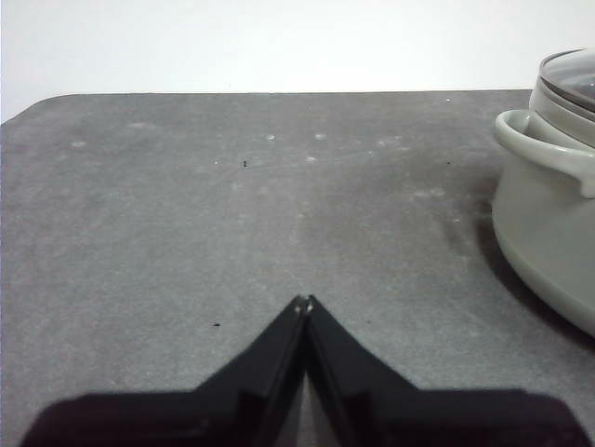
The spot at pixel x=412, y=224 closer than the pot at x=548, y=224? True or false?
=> false
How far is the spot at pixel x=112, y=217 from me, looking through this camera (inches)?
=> 15.4 inches from the camera.
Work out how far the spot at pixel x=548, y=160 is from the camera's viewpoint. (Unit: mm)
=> Its depth is about 223 millimeters.
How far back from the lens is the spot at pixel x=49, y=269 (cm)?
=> It's 32.9 centimeters away.
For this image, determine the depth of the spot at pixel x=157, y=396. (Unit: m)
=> It's roughly 0.057 meters from the lens.
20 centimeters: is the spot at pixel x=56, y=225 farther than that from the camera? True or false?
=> true
